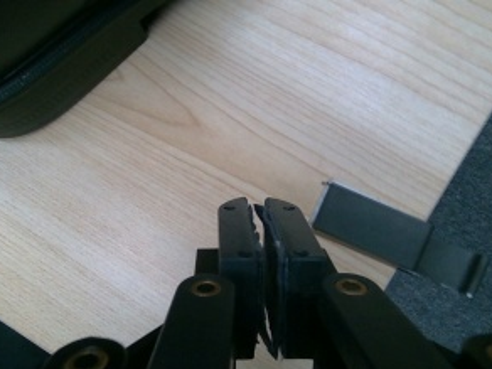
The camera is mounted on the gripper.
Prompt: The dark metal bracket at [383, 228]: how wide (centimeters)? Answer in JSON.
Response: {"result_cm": 2.1}

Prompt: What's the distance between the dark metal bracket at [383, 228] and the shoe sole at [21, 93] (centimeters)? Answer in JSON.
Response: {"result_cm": 14.6}

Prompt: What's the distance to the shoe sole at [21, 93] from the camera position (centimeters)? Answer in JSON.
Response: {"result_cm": 13.2}

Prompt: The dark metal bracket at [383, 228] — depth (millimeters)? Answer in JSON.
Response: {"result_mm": 146}

